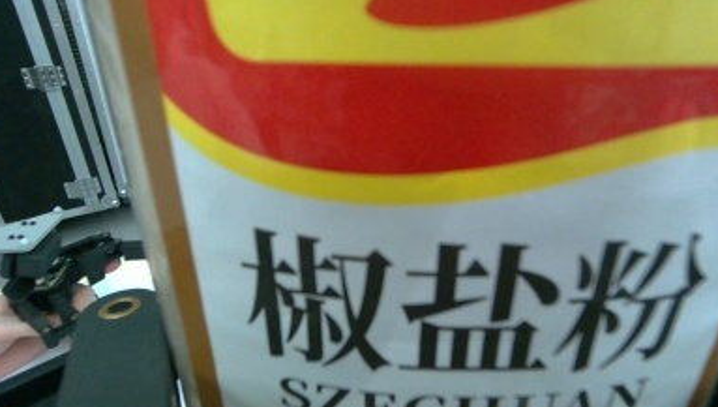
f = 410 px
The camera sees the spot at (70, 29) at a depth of 149 cm.
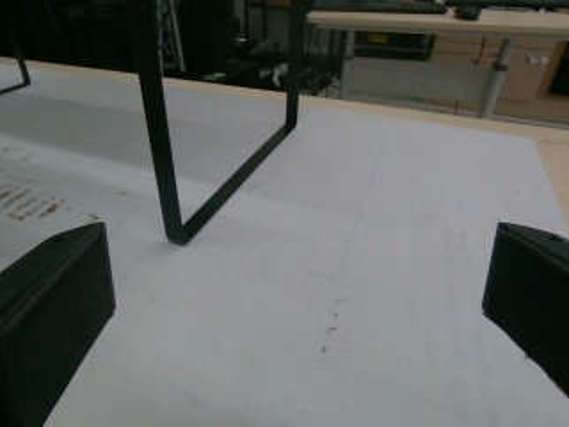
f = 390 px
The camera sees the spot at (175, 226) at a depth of 21 cm.
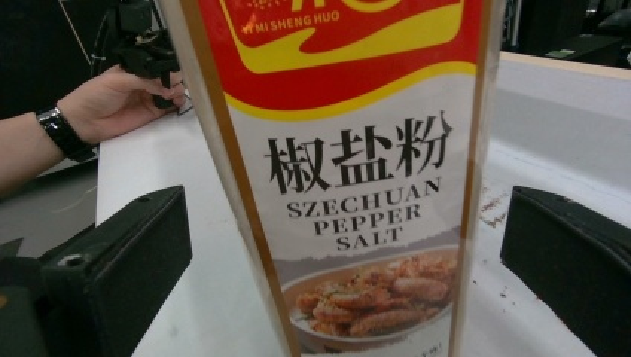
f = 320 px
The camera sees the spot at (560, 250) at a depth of 7 cm.
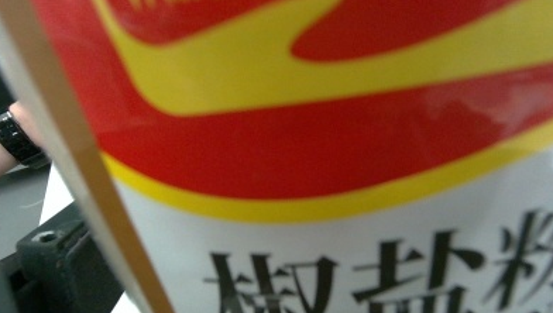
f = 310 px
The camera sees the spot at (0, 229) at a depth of 135 cm.
